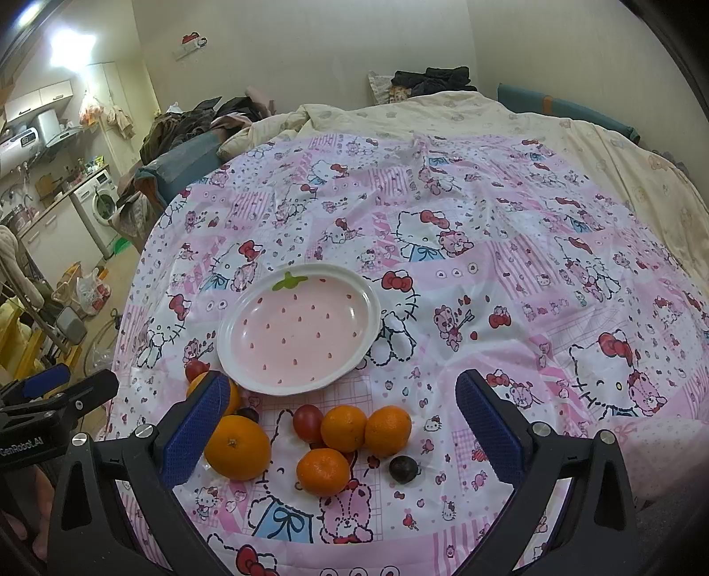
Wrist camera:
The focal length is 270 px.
Does the spot at (358,185) fall at a range of less than 70 cm from the camera?
Yep.
Pick the nearer of the plate located at (230,350) and the spot at (283,165).
The plate located at (230,350).
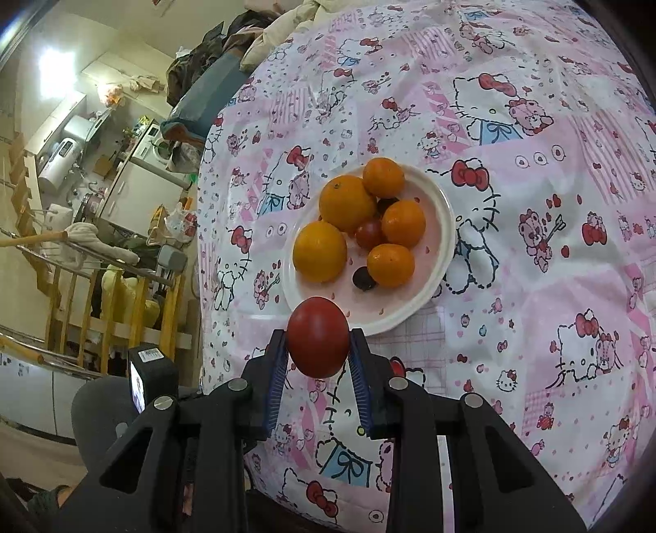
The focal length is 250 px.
Does the small red tomato located at (368,233) fall at a range of less than 50 cm from the camera?
Yep.
Pick the nearer of the white plate located at (445,230) and the spot at (378,137).
The white plate located at (445,230).
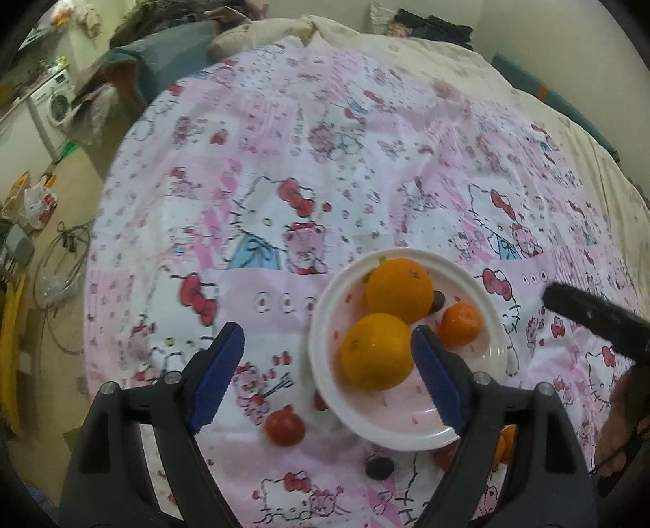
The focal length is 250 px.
Does the bed located at (284,182) fall at a range of less than 40 cm from the camera?
Yep.
Pick the nearer of the spot at (314,170) and the glossy red cherry tomato located at (284,427).
The glossy red cherry tomato located at (284,427).
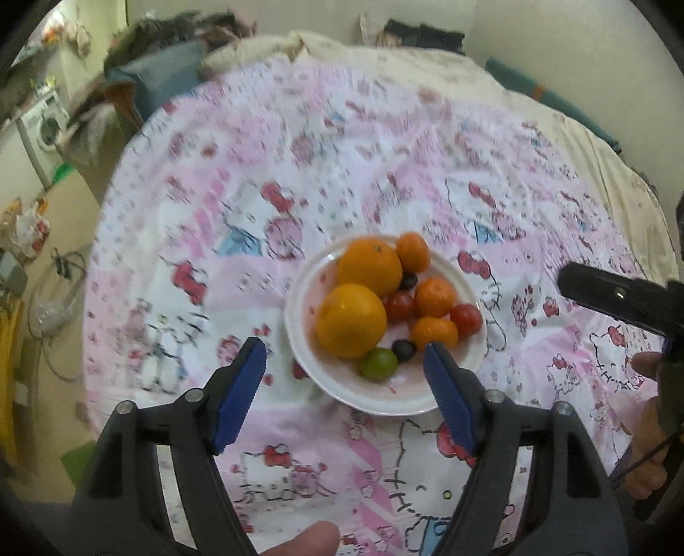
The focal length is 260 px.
Does the green fruit located at (377,364) fall at a range of less than 10 cm from the camera?
Nope.
Pick the nearer of the spot at (135,166) and the spot at (375,327).
The spot at (375,327).
